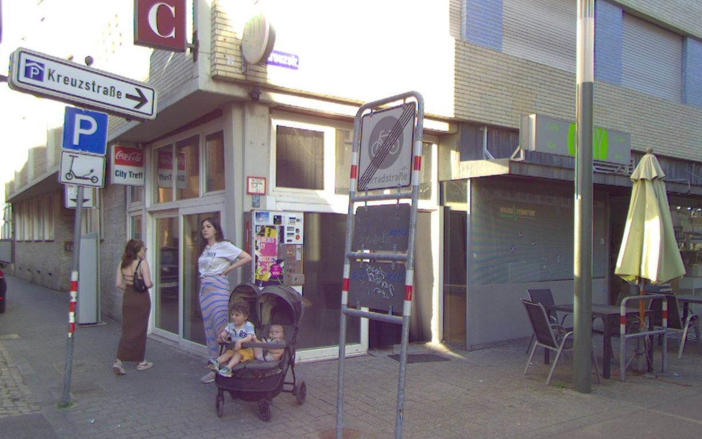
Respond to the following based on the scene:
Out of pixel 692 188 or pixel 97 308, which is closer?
pixel 692 188

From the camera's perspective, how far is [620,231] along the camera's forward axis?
7183mm

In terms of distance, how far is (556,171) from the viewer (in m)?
8.46

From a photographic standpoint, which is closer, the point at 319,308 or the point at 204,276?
the point at 319,308

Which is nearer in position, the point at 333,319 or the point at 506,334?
the point at 333,319

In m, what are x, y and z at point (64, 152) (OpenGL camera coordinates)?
(-2.79, 0.63, -5.35)

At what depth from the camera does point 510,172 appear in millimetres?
8135

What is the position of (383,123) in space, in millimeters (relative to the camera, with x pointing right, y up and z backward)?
(228, 671, -4186)

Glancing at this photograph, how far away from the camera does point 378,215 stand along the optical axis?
14.0ft

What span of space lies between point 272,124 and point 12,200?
20.4 m

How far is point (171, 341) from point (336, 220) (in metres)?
4.72

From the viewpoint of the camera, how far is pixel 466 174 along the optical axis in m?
8.26

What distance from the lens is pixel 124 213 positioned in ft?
32.7

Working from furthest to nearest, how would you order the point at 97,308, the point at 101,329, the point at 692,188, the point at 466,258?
the point at 97,308, the point at 692,188, the point at 101,329, the point at 466,258

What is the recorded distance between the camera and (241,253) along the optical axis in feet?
19.8

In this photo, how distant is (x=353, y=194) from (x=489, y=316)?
507 cm

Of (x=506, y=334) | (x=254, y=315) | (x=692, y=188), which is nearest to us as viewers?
(x=254, y=315)

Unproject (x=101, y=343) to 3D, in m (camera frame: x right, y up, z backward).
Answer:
(-3.69, -1.76, -8.00)

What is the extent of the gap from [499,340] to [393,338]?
1.70 metres

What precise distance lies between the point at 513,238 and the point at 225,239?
4819 mm

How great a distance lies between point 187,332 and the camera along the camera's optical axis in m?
9.16

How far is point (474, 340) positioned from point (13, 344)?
6.94 metres

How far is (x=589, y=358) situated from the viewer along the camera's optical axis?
7659 mm
